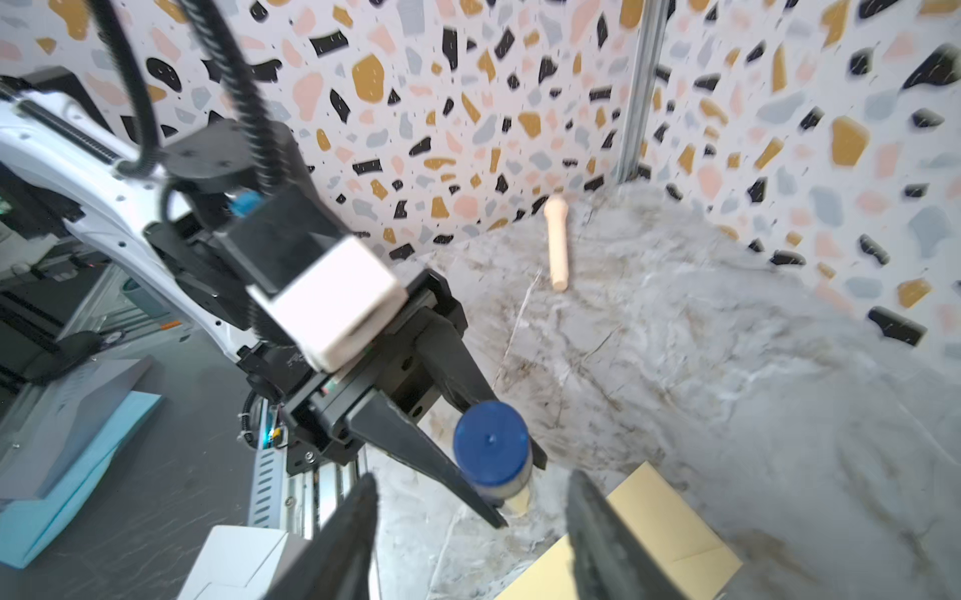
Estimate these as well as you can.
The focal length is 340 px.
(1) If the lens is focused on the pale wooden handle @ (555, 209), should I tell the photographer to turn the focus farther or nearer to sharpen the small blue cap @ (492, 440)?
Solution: Nearer.
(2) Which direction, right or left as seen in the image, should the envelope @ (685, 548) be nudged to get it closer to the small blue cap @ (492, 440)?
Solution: Left.
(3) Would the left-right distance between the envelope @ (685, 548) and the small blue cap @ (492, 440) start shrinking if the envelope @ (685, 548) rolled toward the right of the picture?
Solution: No.
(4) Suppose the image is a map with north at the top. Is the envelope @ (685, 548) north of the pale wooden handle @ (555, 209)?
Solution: No.
